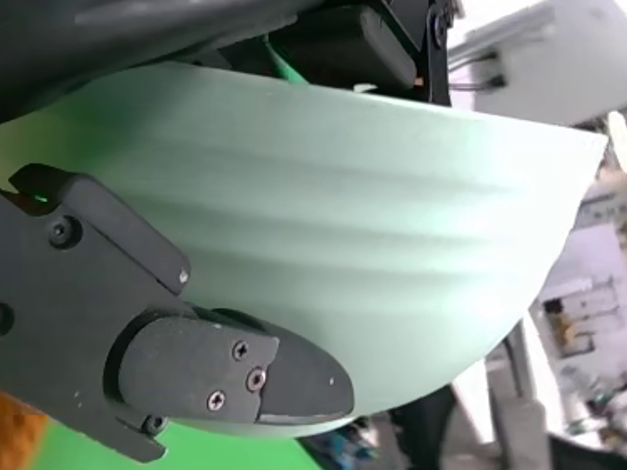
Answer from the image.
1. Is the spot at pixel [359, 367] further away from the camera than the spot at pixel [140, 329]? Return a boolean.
true
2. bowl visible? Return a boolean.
true
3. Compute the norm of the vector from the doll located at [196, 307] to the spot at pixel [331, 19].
This image doesn't seem to have a doll in it.
